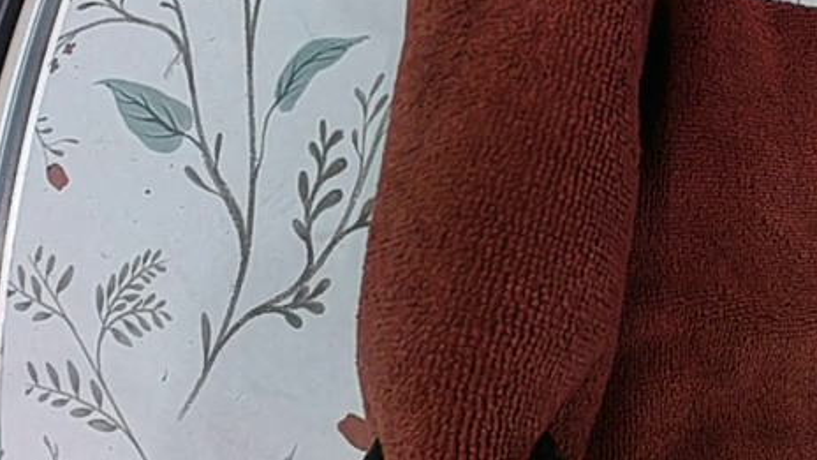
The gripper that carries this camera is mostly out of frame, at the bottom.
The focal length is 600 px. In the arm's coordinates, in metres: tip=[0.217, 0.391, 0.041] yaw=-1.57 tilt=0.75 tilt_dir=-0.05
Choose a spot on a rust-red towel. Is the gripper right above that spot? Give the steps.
Rust-red towel: at (724, 272)
Spot straight below the gripper: (462, 451)
Gap right in the picture ~ 0.061 m
Gap up in the picture ~ 0.031 m
Picture right, in the arm's axes = (cos(yaw), sin(yaw)) = (cos(-1.57), sin(-1.57)) = (0.001, -1.000)
Picture up, in the arm's axes = (-sin(yaw), cos(yaw)) = (1.000, 0.001)
Move = gap right * picture right + gap up * picture up = 0.061 * (0.001, -1.000) + 0.031 * (1.000, 0.001) = (0.031, -0.061) m
Goal = tip + move = (0.217, 0.391) + (0.031, -0.061) = (0.248, 0.330) m
Distance to move = sqrt(0.031**2 + (-0.061)**2) = 0.068 m
Lined up (within 0.02 m)? 0.068 >= 0.02, so no
